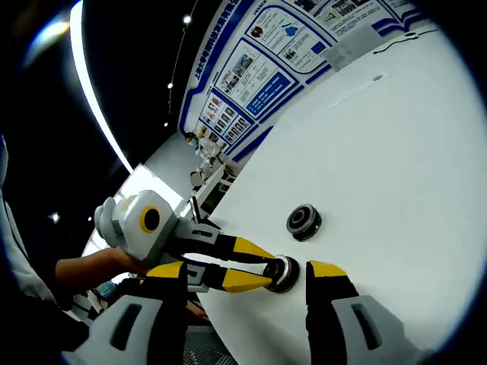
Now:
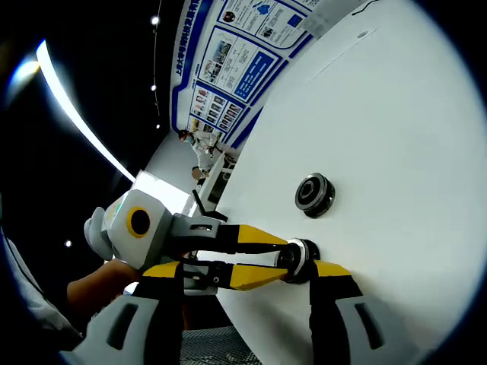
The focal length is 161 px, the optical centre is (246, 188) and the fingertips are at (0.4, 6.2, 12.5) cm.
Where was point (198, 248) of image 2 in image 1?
[196, 251]
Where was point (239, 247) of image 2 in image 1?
[232, 255]
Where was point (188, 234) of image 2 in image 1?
[190, 237]
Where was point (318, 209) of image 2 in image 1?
[304, 234]
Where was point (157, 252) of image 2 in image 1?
[160, 248]
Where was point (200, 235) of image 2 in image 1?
[201, 240]
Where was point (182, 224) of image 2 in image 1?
[185, 228]
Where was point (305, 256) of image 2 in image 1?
[287, 271]
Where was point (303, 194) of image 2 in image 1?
[294, 220]
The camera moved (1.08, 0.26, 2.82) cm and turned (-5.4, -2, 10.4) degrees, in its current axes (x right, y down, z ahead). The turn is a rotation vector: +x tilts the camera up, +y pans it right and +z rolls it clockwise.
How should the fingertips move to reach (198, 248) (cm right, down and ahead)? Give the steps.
In image 1: (196, 251)
Lens distortion: small
Without the rotation = (196, 251) rotated by (5.4, 2, -10.4) degrees = (214, 241)
Shift in x = 214 - 198 = 16 px
Pixels from centre = 214 - 246 = -32 px
Depth = (focal length * move right - pixels from centre * move ahead) / shift = (161 * 1.08 - (-32) * 2.82) / 16 = (173.88 - (-90.24)) / 16 = 264.12 / 16 = 16.5 cm
Right of the camera ≈ -5.3 cm
Down from the camera ≈ 6.7 cm
From the fingertips = (right, down, depth) - fingertips = (-5.3, 6.7, 16.5) - (0.4, 6.2, 12.5) = (-5.7, 0.5, 4.0) cm
Between the fingers? no
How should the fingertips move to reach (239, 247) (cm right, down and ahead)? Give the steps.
In image 1: (232, 255)
Lens distortion: too large to triangulate
Estimated depth ≈ 14.5 cm
Right of the camera ≈ -0.7 cm
Down from the camera ≈ 5.6 cm
From the fingertips = (right, down, depth) - fingertips = (-0.7, 5.6, 14.5) - (0.4, 6.2, 12.5) = (-1.1, -0.6, 2.0) cm
Between the fingers? no
